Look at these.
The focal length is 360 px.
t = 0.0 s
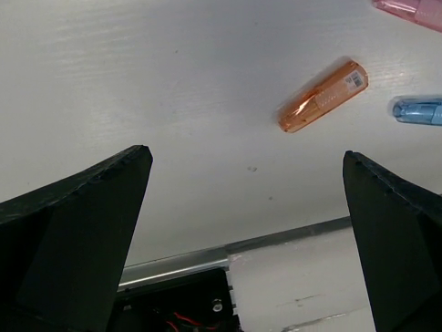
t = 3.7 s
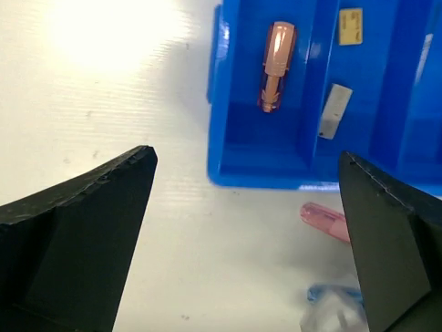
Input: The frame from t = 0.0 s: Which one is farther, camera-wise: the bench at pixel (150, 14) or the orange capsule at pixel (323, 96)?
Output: That would be the orange capsule.
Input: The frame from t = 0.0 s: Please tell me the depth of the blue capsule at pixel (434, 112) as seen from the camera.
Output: I'd say 334 millimetres.
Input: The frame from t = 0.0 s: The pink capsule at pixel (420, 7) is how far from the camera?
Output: The depth is 288 millimetres.
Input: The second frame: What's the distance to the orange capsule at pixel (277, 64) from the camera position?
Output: Roughly 325 millimetres.
